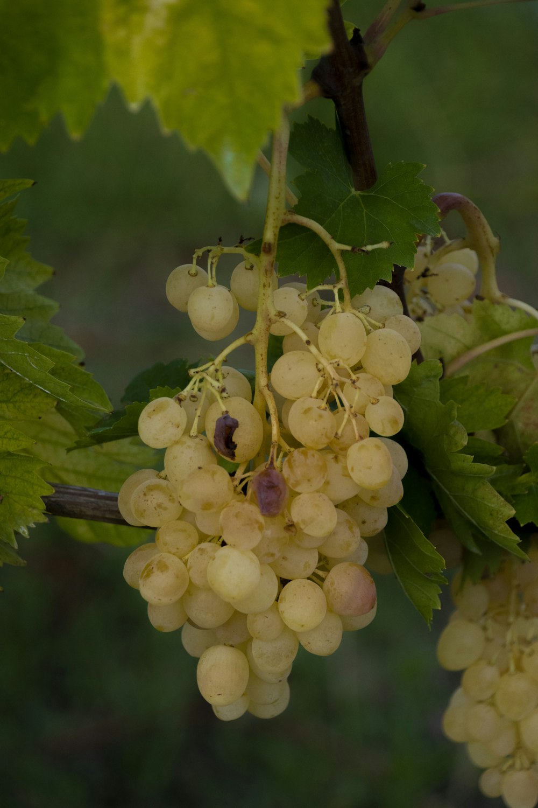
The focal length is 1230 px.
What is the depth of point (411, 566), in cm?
39.0
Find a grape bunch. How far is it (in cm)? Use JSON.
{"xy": [279, 482], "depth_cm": 33.5}
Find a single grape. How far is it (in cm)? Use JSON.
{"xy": [243, 430], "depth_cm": 34.2}
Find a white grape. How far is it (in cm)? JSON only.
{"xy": [222, 675], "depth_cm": 36.1}
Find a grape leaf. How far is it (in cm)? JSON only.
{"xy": [452, 465], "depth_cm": 39.4}
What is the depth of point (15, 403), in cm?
40.2
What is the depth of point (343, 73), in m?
0.365
